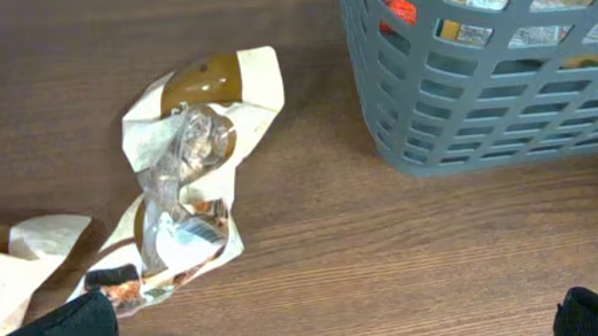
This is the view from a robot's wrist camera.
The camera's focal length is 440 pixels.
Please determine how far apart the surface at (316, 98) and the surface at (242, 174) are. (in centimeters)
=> 9.8 cm.
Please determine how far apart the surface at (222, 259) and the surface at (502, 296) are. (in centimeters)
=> 20.2 cm.
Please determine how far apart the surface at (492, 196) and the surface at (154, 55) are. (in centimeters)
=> 33.6 cm.
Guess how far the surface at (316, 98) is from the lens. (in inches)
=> 15.6 in.
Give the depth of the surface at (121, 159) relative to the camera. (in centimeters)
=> 38.0 cm.
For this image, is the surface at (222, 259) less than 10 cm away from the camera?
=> No.
